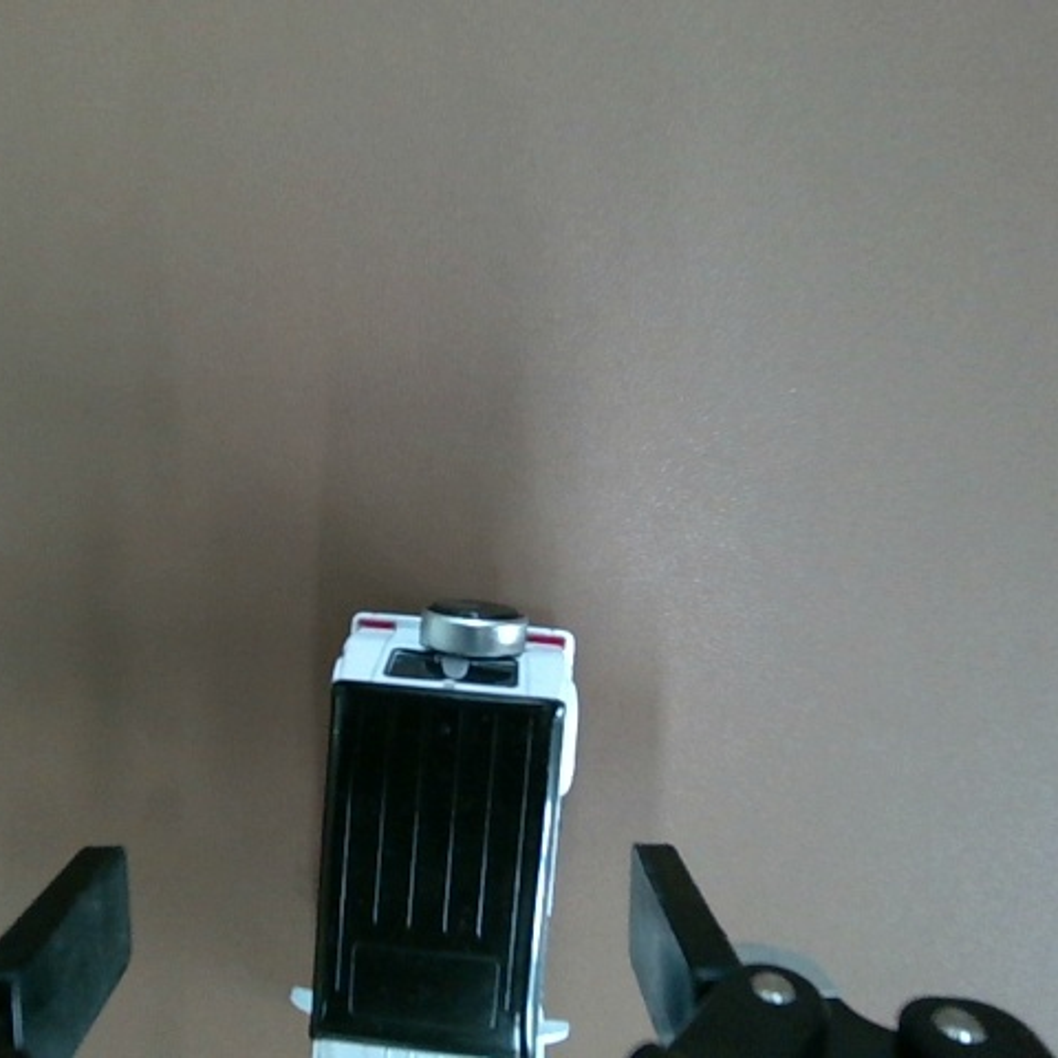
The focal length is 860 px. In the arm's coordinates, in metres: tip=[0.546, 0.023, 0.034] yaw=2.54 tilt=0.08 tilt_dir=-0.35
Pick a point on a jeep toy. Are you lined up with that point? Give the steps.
Jeep toy: at (441, 862)
Going straight down, the gripper lands at: (380, 861)
Gap right in the picture ≈ 0.013 m
Gap up in the picture ≈ 0.007 m
Picture right, in the arm's axes = (cos(yaw), sin(yaw)) = (cos(2.54), sin(2.54)) = (-0.824, 0.566)
Picture up, in the arm's axes = (-sin(yaw), cos(yaw)) = (-0.566, -0.824)
Move = gap right × picture right + gap up × picture up = 0.013 × (-0.824, 0.566) + 0.007 × (-0.566, -0.824) = (-0.015, 0.002) m
New position = tip + move = (0.546, 0.023) + (-0.015, 0.002) = (0.531, 0.025) m
Distance to move = √((-0.015)² + 0.002²) = 0.015 m
Lined up (within 0.02 m)? 0.015 < 0.02, so yes
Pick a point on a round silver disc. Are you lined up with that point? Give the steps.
Round silver disc: at (474, 631)
Going straight down, the gripper lands at: (380, 861)
Gap right in the picture ≈ 0.019 m
Gap up in the picture ≈ 0.045 m
Picture right, in the arm's axes = (cos(yaw), sin(yaw)) = (cos(2.54), sin(2.54)) = (-0.824, 0.566)
Picture up, in the arm's axes = (-sin(yaw), cos(yaw)) = (-0.566, -0.824)
Move = gap right × picture right + gap up × picture up = 0.019 × (-0.824, 0.566) + 0.045 × (-0.566, -0.824) = (-0.041, -0.026) m
New position = tip + move = (0.546, 0.023) + (-0.041, -0.026) = (0.505, -0.003) m
Distance to move = √((-0.041)² + (-0.026)²) = 0.049 m
Lined up (within 0.02 m)? 0.049 ≥ 0.02, so no
